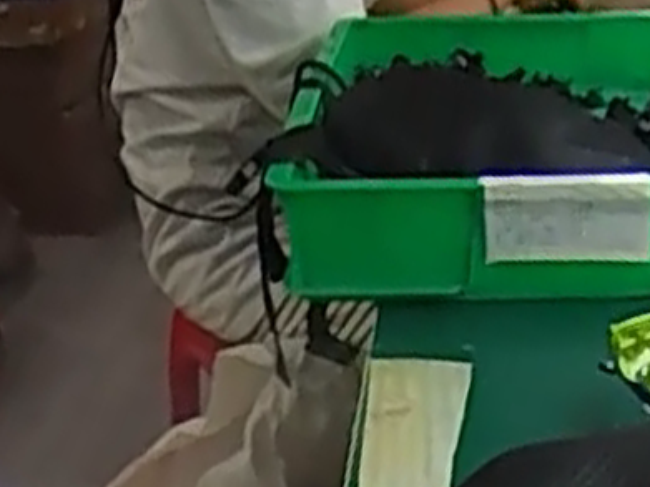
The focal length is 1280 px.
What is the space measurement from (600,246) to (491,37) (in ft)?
1.430

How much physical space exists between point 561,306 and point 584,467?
0.357 metres

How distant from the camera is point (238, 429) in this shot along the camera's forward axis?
1396 mm

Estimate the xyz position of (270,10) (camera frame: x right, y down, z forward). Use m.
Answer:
(-0.048, -0.216, 1.246)

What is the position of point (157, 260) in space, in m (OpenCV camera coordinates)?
(-0.185, 0.020, 1.501)

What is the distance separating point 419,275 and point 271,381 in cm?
58.2

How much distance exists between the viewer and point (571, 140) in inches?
37.81

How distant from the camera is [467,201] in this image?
767mm

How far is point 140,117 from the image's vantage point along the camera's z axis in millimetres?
1459

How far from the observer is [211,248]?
1.470 metres

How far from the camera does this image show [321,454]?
132.1 centimetres

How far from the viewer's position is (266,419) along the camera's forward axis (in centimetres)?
134.8

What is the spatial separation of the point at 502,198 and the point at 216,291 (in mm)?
738

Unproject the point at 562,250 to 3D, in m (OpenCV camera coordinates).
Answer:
(0.143, 0.003, 0.766)

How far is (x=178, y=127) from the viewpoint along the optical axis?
1433mm

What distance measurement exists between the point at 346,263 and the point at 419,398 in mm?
140

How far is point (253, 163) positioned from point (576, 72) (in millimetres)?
439

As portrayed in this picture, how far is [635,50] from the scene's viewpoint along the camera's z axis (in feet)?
3.703
